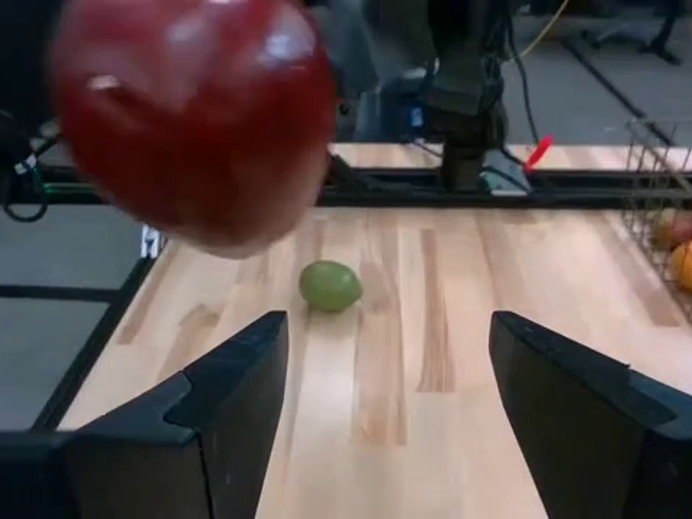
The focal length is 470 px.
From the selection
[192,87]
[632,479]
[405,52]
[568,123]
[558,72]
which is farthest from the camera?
[558,72]

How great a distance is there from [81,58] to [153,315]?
0.392 metres

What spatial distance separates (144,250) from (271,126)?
0.474 m

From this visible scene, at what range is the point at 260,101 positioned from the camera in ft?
0.366

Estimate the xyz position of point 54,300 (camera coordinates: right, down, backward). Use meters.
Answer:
(-1.046, 0.147, -1.699)

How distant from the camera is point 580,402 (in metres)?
0.072

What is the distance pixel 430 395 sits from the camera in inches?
15.13

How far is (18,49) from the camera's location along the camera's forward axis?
255.1cm

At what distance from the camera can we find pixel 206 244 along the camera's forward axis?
0.134 m

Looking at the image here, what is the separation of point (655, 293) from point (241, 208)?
0.490m

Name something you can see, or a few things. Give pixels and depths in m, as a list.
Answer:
- apple (193, 117): 0.107 m
- small green fruit (329, 286): 0.438 m

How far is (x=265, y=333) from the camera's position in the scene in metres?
0.092

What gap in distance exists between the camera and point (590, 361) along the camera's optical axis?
3.07 inches

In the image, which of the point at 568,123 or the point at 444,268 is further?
the point at 568,123

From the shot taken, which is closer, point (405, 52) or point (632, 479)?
point (632, 479)

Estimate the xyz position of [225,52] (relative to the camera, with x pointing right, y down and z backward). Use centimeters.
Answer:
(-2.8, -4.8, -10.8)

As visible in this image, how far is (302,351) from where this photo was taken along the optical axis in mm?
425

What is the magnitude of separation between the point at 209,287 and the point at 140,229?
0.511 ft
